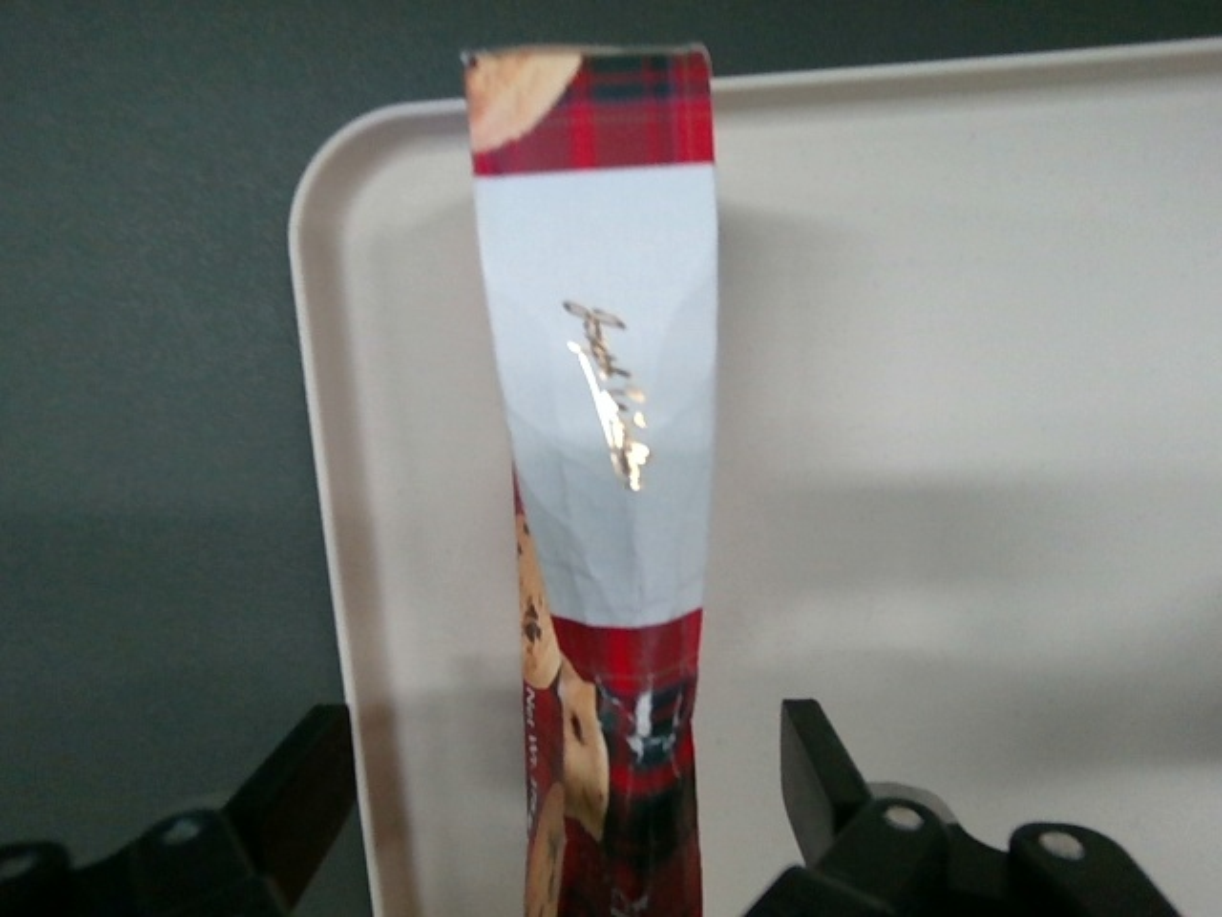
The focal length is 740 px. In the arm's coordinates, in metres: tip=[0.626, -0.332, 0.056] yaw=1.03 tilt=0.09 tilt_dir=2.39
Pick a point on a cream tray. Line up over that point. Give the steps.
Cream tray: pixel (955, 381)
Where the gripper would land: (561, 705)
Offset right in the picture ≈ 0.108 m
Offset up in the picture ≈ 0.072 m
Picture right, in the arm's axes = (cos(yaw), sin(yaw)) = (cos(1.03), sin(1.03)) = (0.515, 0.857)
Picture up, in the arm's axes = (-sin(yaw), cos(yaw)) = (-0.857, 0.515)
Move = offset right × picture right + offset up × picture up = 0.108 × (0.515, 0.857) + 0.072 × (-0.857, 0.515) = (-0.006, 0.130) m
New position = tip + move = (0.626, -0.332) + (-0.006, 0.130) = (0.620, -0.202) m
Distance to move = √((-0.006)² + 0.130²) = 0.130 m
Lined up already (within 0.02 m)? 0.130 ≥ 0.02, so no
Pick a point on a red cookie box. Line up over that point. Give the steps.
Red cookie box: pixel (604, 381)
Where the gripper would land: (561, 705)
Offset right in the picture ≈ 0.010 m
Offset up in the picture ≈ 0.069 m
Picture right, in the arm's axes = (cos(yaw), sin(yaw)) = (cos(1.03), sin(1.03)) = (0.515, 0.857)
Picture up, in the arm's axes = (-sin(yaw), cos(yaw)) = (-0.857, 0.515)
Move = offset right × picture right + offset up × picture up = 0.010 × (0.515, 0.857) + 0.069 × (-0.857, 0.515) = (-0.054, 0.044) m
New position = tip + move = (0.626, -0.332) + (-0.054, 0.044) = (0.572, -0.288) m
Distance to move = √((-0.054)² + 0.044²) = 0.070 m
Lined up already (within 0.02 m)? 0.070 ≥ 0.02, so no
